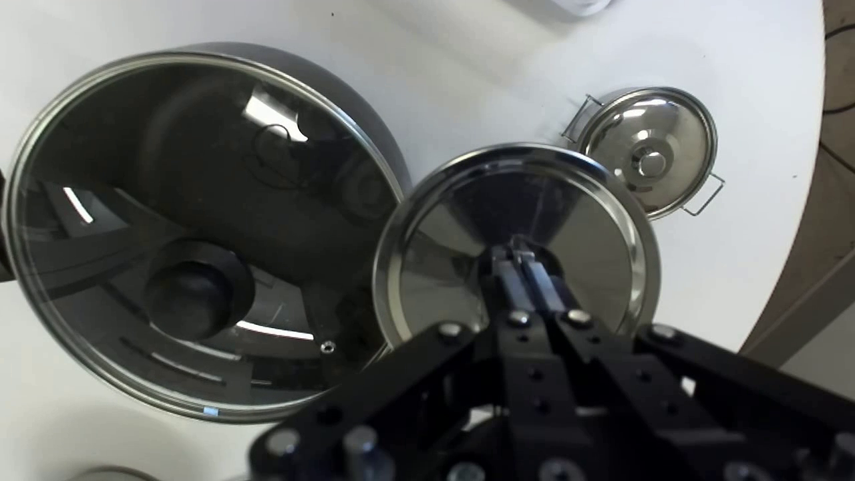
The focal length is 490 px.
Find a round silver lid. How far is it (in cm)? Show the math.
Position in the image: (526, 191)
Opposite edges: (378, 249), (653, 232)
Span in the image = √((653 − 378)² + (249 − 232)²) = 276 px
Physical span ≈ 10.6 cm
Depth = focal length × physical span / span in the image = 490 × 10.6 / 276 = 18.8 cm
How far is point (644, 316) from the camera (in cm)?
19.5
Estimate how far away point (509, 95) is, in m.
0.368
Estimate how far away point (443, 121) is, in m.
0.377
